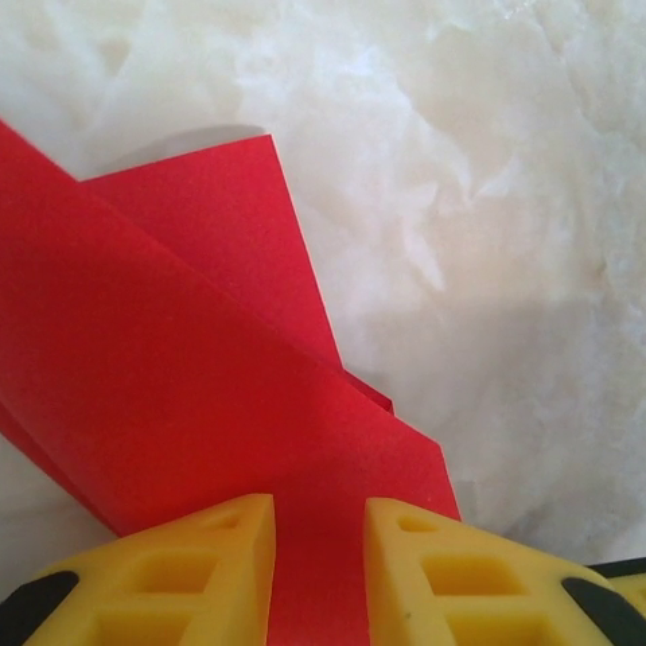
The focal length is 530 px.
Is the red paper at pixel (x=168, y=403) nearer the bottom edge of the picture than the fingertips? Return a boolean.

False

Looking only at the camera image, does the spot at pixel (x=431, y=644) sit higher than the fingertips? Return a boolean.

False

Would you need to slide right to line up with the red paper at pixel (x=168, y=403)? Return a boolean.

False

